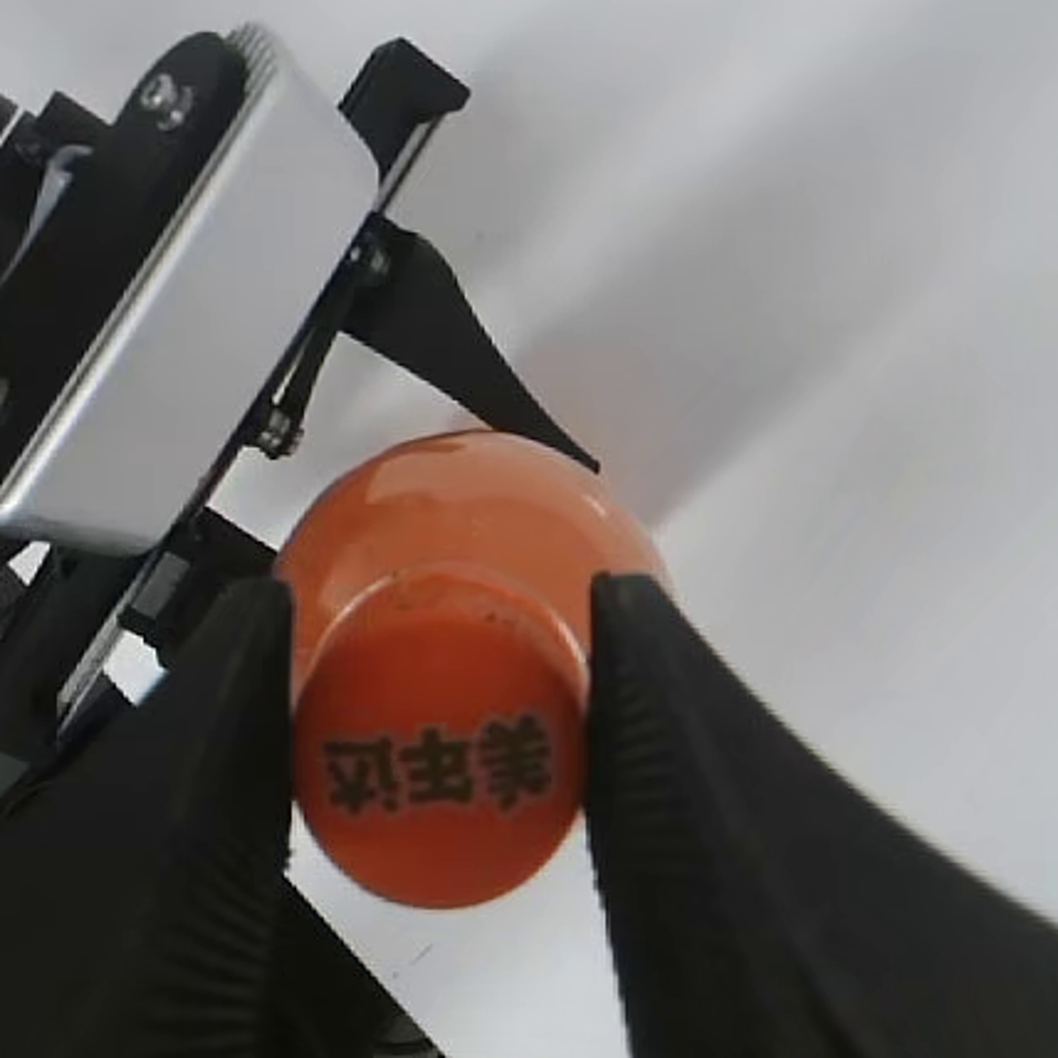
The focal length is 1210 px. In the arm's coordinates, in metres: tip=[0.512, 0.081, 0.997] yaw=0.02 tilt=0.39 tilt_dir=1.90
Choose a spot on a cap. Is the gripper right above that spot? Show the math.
Cap: at (441, 794)
Going straight down, the gripper lands at: (446, 672)
Error right in the picture ≈ 0.001 m
Error up in the picture ≈ -0.010 m
Picture right, in the arm's axes = (cos(yaw), sin(yaw)) = (cos(0.02), sin(0.02)) = (1.000, 0.020)
Picture up, in the arm's axes = (-sin(yaw), cos(yaw)) = (-0.020, 1.000)
Move = error right · picture right + error up · picture up = 0.001 · (1.000, 0.020) + (-0.010) · (-0.020, 1.000) = (0.001, -0.010) m
Target = tip + move = (0.512, 0.081) + (0.001, -0.010) = (0.513, 0.071) m
Distance to move = √(0.001² + (-0.010)²) = 0.010 m
Lined up (within 0.02 m)? 0.010 < 0.02, so yes
